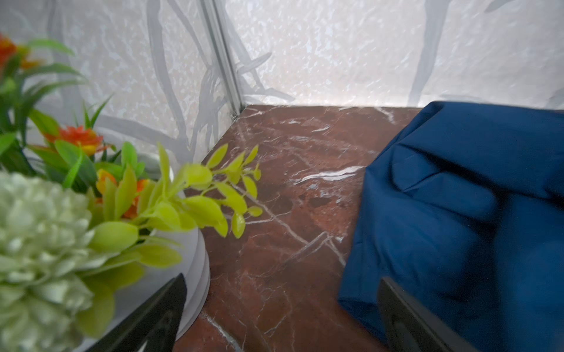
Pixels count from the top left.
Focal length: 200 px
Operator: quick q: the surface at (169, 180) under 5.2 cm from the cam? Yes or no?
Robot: No
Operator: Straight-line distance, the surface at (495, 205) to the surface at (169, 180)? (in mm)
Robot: Around 280 mm.
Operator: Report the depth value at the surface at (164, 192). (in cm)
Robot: 9.3 cm.
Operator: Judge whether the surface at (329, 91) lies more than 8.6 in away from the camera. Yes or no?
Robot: Yes
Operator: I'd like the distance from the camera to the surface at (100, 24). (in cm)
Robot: The depth is 23.9 cm.
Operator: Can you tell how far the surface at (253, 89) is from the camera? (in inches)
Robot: Somewhere near 18.8 in.
